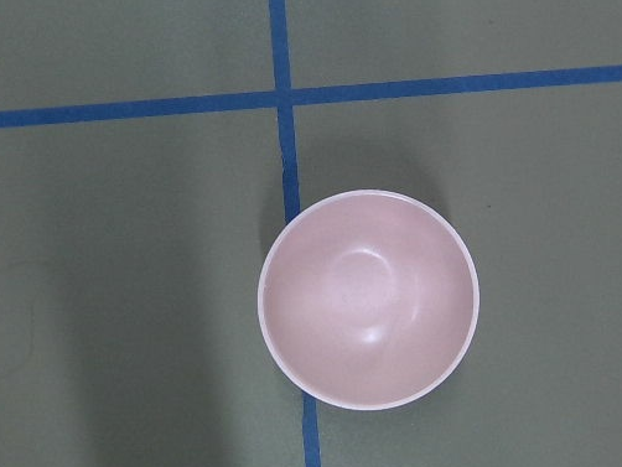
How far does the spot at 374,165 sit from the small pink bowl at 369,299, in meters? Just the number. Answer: 0.086
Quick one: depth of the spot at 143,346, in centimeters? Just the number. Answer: 37.0
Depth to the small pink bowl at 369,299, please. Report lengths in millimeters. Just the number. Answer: 363
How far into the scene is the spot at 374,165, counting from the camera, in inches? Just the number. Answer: 14.6
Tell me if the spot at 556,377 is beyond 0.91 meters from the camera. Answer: nope
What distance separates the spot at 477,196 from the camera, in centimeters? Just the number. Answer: 37.1
